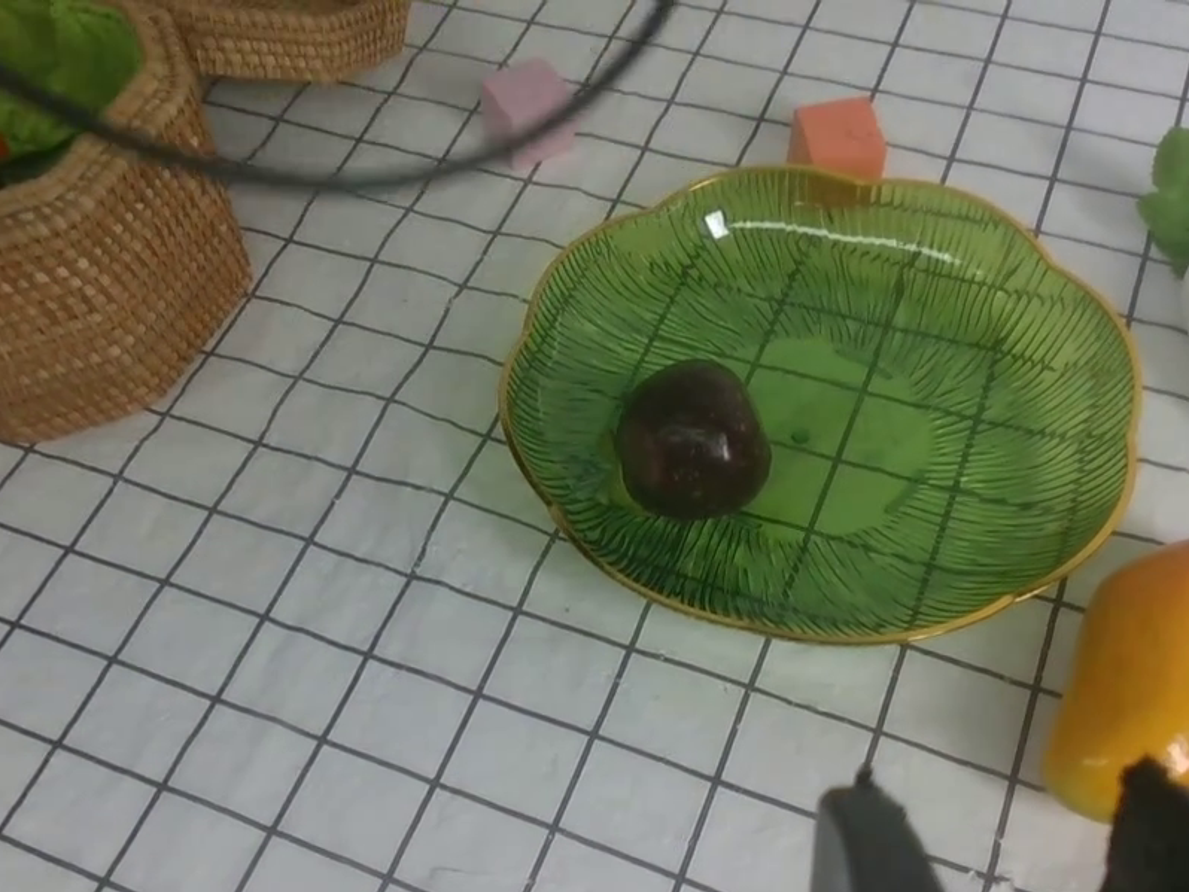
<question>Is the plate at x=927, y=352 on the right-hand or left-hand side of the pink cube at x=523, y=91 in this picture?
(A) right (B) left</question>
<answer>A</answer>
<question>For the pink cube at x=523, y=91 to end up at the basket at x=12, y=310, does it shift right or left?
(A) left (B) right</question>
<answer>A</answer>
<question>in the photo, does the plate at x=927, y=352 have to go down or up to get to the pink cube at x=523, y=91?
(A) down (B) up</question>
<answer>B</answer>
